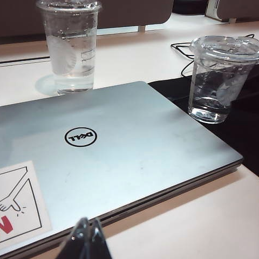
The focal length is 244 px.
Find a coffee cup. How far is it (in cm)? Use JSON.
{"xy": [220, 81], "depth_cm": 33.5}
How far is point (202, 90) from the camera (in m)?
0.354
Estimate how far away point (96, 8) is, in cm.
35.2
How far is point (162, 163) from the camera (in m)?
0.278
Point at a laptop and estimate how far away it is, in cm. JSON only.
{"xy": [99, 146], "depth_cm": 29.6}
